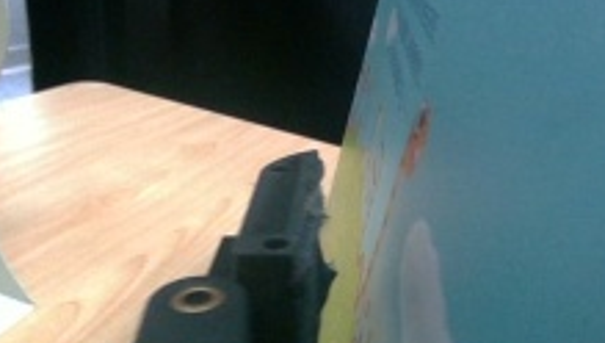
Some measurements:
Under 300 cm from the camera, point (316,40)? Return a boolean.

true

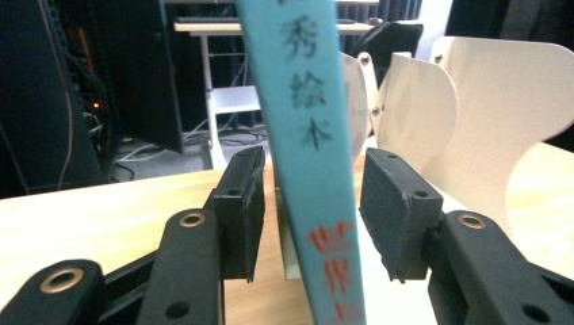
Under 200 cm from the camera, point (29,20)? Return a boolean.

true

